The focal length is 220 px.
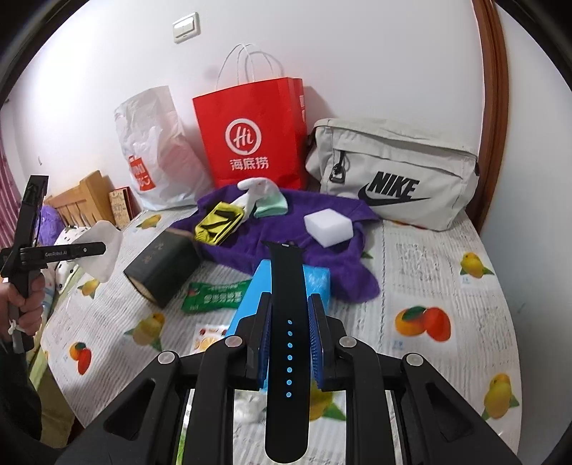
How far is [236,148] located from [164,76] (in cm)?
39.4

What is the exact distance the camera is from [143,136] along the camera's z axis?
1.257 ft

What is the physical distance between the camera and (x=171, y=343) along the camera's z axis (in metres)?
0.247

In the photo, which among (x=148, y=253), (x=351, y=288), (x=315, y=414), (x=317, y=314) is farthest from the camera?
(x=148, y=253)

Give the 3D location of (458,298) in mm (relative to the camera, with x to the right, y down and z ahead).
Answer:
(247, 81, 248)

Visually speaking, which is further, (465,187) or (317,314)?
(465,187)

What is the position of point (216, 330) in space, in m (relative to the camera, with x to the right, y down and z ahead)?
(-0.099, 0.115, 0.263)

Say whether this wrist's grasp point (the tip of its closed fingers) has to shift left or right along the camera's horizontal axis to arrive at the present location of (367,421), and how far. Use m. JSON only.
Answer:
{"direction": "right", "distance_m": 0.019}

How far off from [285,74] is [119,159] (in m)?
0.758

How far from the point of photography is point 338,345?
74 mm

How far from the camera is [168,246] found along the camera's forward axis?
309mm

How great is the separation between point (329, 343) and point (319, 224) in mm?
269

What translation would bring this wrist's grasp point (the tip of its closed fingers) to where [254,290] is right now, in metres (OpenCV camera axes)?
(-0.041, 0.016, 0.111)

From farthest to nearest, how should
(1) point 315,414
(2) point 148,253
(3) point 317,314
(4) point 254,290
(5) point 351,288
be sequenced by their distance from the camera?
(2) point 148,253
(5) point 351,288
(4) point 254,290
(1) point 315,414
(3) point 317,314

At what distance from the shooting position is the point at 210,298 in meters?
0.301

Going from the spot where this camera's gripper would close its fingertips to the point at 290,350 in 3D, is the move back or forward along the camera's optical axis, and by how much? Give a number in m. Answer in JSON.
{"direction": "back", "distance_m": 0.038}

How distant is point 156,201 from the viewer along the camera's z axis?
510mm

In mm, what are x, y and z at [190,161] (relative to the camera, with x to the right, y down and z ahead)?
(-252, -204, 483)

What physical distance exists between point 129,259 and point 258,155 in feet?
1.225

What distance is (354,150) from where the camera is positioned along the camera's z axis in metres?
0.365

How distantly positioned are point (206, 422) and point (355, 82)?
57.7 cm

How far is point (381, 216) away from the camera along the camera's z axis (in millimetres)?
404

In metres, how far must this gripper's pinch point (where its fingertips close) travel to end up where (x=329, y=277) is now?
0.128

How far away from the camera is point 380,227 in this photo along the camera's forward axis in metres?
0.393

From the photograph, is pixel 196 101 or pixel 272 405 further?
pixel 196 101

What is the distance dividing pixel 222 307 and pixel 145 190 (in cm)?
41.2

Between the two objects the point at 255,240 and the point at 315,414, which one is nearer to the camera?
the point at 315,414
